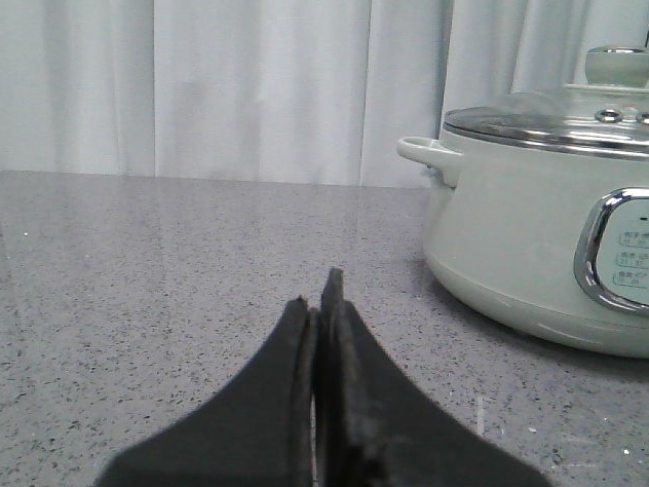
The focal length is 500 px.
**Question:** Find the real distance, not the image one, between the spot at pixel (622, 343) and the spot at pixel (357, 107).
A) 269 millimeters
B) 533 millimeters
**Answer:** B

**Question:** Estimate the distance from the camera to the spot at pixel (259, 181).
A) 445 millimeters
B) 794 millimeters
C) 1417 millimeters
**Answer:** B

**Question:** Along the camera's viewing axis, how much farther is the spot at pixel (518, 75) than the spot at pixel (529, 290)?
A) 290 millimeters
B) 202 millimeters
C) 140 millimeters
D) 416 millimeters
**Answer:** D

